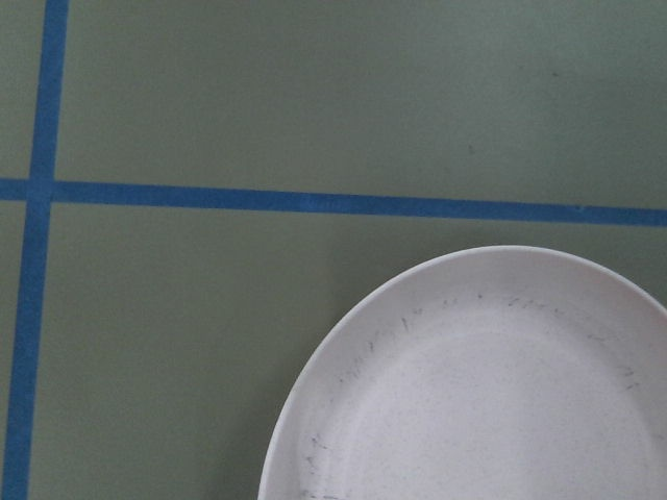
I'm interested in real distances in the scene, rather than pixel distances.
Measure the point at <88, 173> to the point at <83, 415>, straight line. Around 10.5 cm
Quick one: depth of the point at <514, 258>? Around 21.7 cm
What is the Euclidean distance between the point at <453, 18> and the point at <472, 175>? Around 8.6 cm
